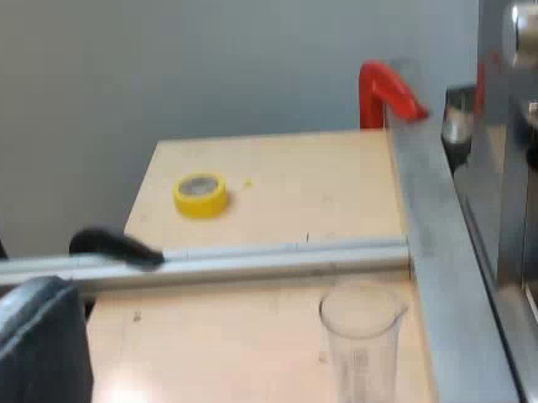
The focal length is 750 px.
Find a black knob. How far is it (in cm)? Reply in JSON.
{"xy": [109, 242], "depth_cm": 67.4}
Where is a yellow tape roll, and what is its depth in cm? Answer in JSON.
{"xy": [202, 193], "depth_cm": 78.0}
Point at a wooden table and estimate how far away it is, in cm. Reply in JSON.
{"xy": [276, 183], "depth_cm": 82.0}
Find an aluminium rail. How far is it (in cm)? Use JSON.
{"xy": [202, 263], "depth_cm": 66.9}
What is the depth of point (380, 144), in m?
0.873
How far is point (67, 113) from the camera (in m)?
1.067
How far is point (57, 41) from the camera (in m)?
1.017
